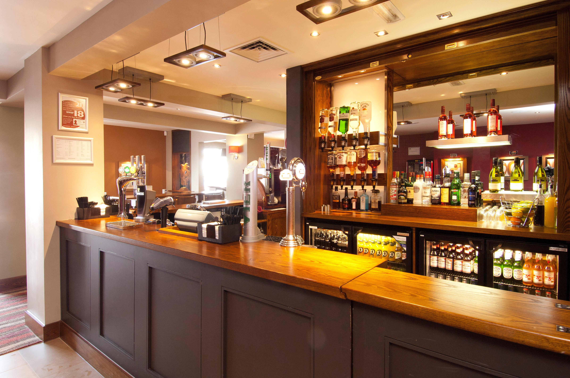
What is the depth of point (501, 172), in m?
2.575
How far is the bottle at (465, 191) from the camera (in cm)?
267.3
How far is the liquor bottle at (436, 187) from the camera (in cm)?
281.6
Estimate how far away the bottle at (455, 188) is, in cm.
267.3
